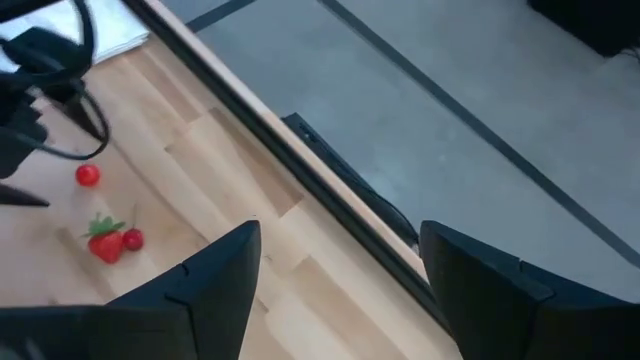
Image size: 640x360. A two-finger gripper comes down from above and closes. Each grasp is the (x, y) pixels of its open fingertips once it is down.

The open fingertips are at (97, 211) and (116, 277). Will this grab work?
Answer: Yes

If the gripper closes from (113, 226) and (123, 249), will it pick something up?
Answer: No

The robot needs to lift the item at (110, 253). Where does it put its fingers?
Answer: [[95, 269], [134, 217]]

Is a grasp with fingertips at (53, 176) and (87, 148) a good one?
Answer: No

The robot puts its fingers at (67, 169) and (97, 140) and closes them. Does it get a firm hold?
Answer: No

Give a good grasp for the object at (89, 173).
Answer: [[75, 193], [107, 164]]

